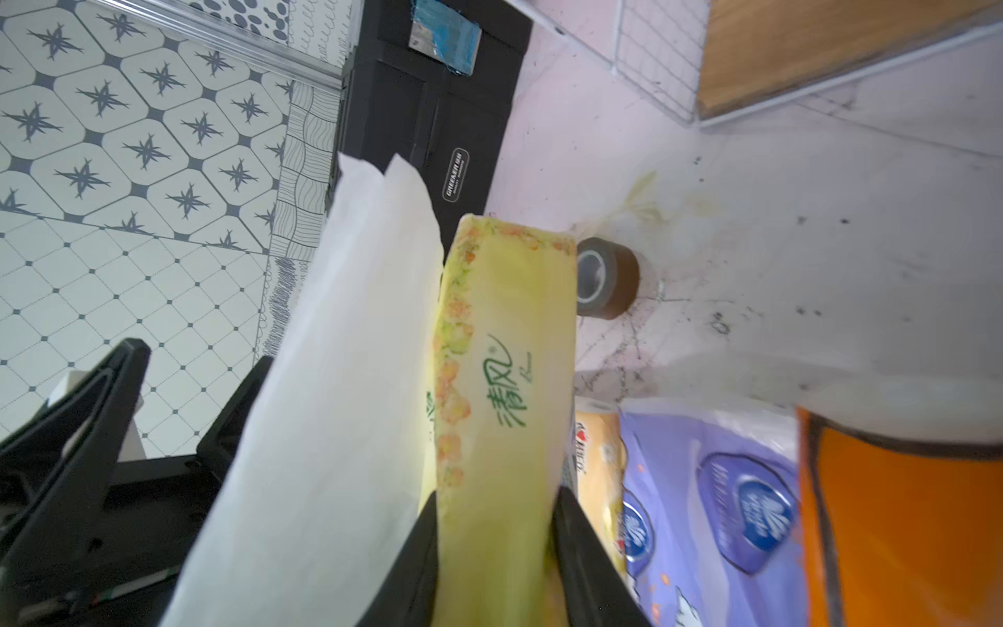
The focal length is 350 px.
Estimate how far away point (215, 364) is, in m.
0.536
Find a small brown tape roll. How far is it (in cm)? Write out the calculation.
Position in the image: (607, 262)
Edge pixels: (608, 241), (608, 318)
Span in the image = 318 - 241 = 77 px
Actual span ≈ 5.3 cm
Depth = focal length × actual span / span in the image = 350 × 5.3 / 77 = 24.1 cm
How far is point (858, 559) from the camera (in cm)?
10.1
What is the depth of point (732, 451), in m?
0.159
